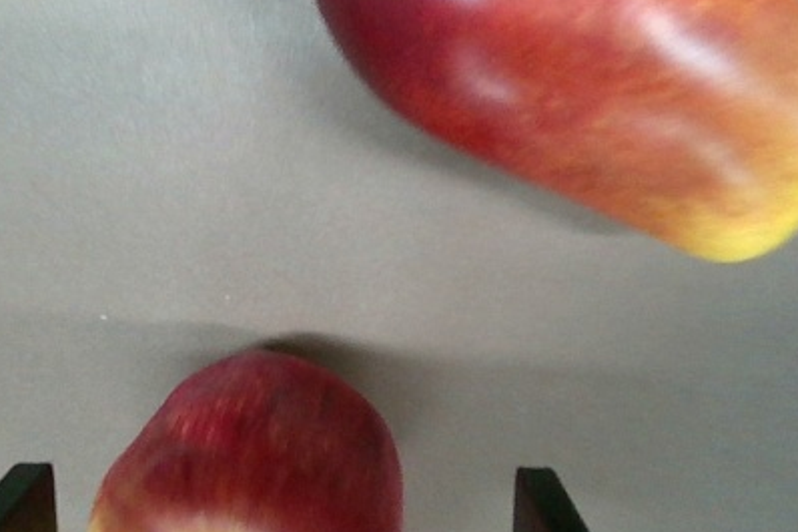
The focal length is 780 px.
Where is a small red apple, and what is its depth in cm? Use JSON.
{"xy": [247, 516], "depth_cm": 14.8}
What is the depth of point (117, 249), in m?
0.211
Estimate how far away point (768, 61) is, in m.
0.136
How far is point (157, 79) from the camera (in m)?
0.201
